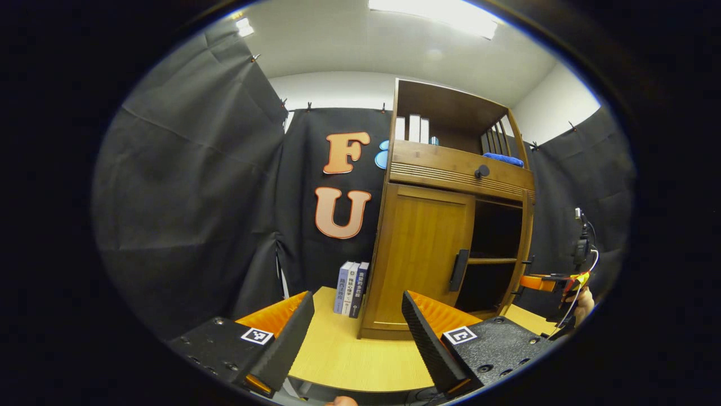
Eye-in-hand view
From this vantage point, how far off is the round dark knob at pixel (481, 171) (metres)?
Around 0.456 metres
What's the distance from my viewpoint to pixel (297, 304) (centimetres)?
Around 11.8 centimetres
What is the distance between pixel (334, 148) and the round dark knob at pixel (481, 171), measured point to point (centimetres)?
Around 86.8 centimetres
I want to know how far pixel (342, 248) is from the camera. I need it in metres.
Around 1.059 metres
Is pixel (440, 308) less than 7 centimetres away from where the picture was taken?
No
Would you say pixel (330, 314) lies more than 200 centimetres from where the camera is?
No
